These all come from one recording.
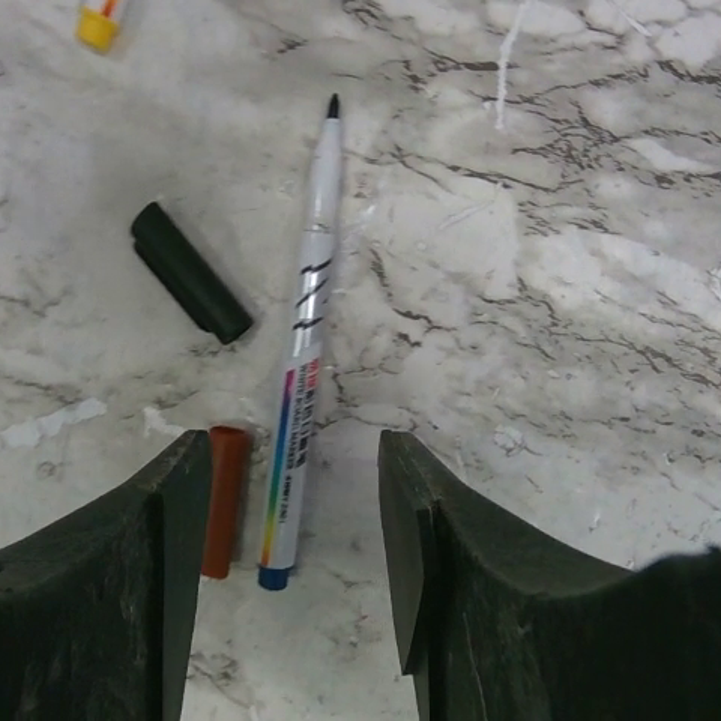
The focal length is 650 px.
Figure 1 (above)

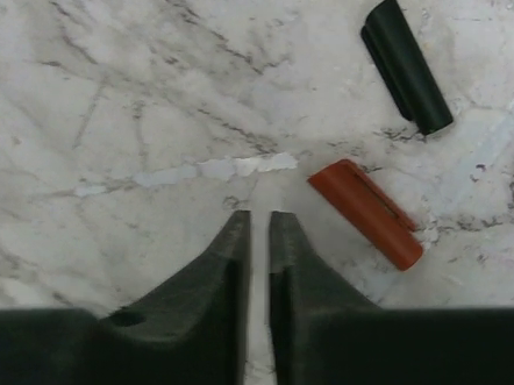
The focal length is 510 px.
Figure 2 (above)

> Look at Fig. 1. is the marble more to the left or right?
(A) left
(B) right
(B)
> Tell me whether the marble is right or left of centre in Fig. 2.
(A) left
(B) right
(A)
